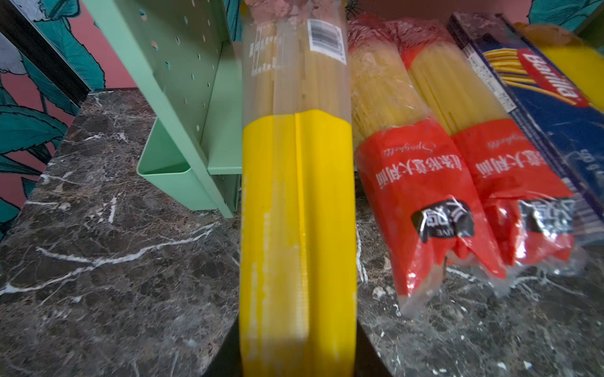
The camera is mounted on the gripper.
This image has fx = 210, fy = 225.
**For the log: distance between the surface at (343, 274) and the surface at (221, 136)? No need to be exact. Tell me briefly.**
About 18 centimetres, straight-line.

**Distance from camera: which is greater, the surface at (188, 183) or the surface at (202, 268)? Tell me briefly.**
Looks like the surface at (202, 268).

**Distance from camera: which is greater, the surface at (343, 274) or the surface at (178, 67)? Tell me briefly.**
The surface at (178, 67) lies farther out.

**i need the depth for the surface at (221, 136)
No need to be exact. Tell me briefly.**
Somewhere near 21 centimetres.

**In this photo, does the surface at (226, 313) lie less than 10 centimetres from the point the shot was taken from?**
No

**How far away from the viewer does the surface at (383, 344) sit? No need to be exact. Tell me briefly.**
24 centimetres.

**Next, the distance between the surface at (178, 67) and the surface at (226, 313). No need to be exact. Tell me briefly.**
Estimated: 24 centimetres.

